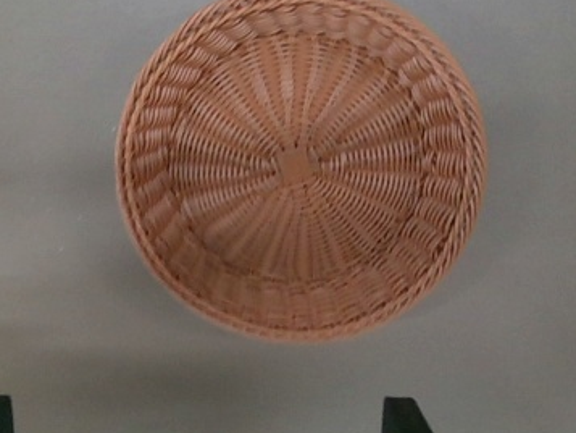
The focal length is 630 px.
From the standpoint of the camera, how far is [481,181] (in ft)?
1.631

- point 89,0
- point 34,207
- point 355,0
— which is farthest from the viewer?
point 34,207

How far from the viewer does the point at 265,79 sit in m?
0.516

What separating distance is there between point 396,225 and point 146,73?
24.8 cm

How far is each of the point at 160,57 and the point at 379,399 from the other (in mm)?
388

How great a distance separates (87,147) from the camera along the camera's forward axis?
547 millimetres

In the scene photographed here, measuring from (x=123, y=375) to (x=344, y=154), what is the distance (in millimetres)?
309

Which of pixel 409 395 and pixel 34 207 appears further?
pixel 409 395

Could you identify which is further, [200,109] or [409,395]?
[409,395]

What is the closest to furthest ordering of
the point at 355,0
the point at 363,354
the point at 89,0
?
1. the point at 355,0
2. the point at 89,0
3. the point at 363,354

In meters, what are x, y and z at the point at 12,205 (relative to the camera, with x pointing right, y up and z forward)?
(-0.255, 0.010, 0.562)

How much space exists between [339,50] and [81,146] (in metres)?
0.240

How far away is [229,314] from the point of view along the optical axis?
21.21 inches

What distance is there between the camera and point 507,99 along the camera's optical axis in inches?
21.17

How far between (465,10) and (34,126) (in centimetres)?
38.0

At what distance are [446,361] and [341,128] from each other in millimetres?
252

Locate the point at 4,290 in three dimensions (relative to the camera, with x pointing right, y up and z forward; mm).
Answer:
(-274, -71, 588)

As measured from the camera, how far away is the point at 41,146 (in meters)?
0.546

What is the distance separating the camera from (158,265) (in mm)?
520

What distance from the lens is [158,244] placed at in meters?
0.524

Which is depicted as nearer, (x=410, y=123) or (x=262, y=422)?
(x=410, y=123)

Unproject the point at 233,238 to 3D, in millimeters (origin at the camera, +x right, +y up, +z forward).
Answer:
(-50, -19, 557)

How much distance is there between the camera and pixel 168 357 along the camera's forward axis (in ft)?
2.002
